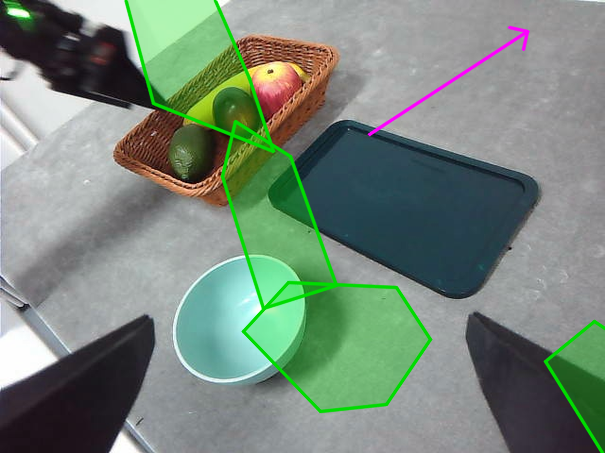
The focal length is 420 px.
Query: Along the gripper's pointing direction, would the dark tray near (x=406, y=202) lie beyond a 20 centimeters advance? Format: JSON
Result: {"value": true}
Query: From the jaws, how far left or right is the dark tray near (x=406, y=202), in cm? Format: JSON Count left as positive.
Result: {"left_cm": -10.6}
